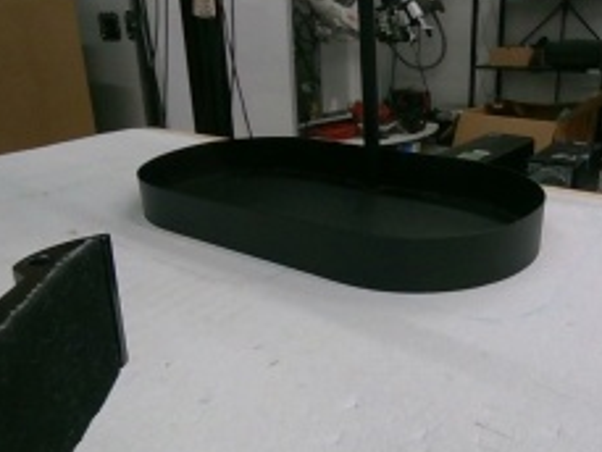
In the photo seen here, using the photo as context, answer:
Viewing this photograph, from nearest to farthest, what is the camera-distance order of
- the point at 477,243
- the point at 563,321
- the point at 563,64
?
the point at 563,321 → the point at 477,243 → the point at 563,64

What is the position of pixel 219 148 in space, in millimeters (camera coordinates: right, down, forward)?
(-69, -66, 493)

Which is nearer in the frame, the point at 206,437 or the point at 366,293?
the point at 206,437

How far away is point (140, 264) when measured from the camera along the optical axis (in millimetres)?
337

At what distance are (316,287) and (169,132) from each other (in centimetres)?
46.5

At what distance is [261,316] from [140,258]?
11.3 centimetres

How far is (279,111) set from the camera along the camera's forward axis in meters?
2.165

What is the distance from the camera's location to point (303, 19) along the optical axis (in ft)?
9.108

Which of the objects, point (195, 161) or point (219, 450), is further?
point (195, 161)

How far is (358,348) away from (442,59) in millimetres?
2941

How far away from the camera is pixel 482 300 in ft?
0.859

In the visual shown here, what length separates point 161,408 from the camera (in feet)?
0.684

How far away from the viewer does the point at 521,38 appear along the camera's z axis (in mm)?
2741

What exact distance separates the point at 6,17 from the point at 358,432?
1835 millimetres

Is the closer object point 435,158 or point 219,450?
point 219,450

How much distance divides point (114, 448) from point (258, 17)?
2.022m

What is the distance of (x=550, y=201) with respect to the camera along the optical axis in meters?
0.389

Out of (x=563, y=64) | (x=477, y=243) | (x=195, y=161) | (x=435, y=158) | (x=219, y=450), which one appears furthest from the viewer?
(x=563, y=64)

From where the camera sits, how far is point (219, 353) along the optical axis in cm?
24.0

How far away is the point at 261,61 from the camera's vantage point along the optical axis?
209.4 centimetres

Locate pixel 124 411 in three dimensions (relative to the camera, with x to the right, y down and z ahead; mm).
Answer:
(-64, 68, 210)

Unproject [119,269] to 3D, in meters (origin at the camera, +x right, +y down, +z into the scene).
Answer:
(-0.104, 0.025, 0.332)

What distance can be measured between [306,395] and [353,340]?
1.56 inches
